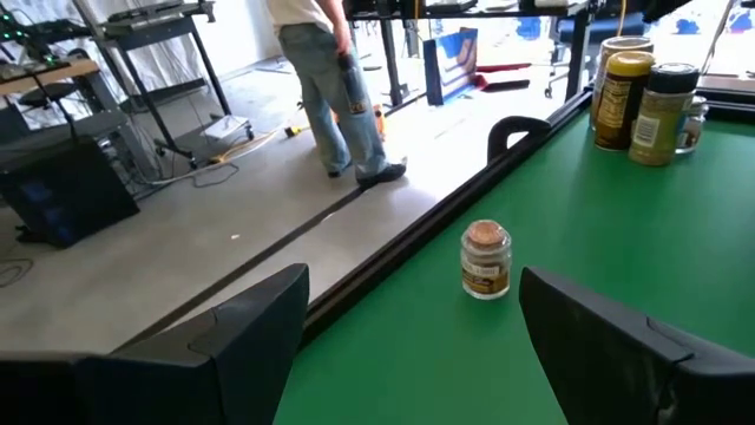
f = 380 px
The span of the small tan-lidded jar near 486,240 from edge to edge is 39 mm.
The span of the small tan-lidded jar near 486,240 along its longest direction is 67 mm.
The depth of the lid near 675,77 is 388 mm.
